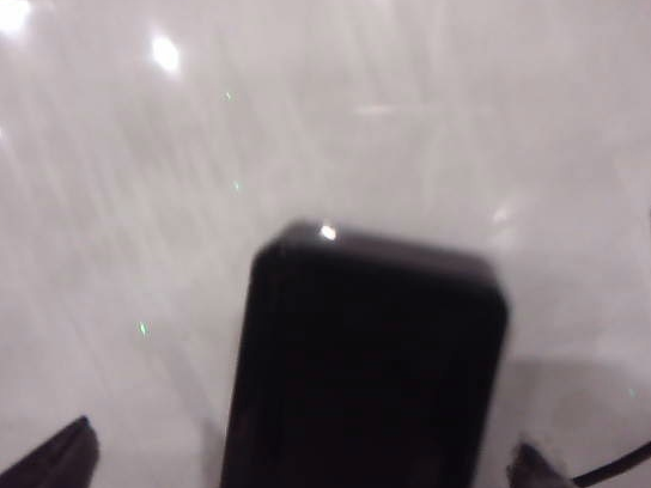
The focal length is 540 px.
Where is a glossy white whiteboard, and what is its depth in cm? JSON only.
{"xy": [199, 163], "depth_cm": 13.5}
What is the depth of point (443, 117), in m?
0.131
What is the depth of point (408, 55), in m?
0.129
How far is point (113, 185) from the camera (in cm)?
14.0
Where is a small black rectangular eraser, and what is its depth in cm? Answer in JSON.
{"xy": [365, 379], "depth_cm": 13.5}
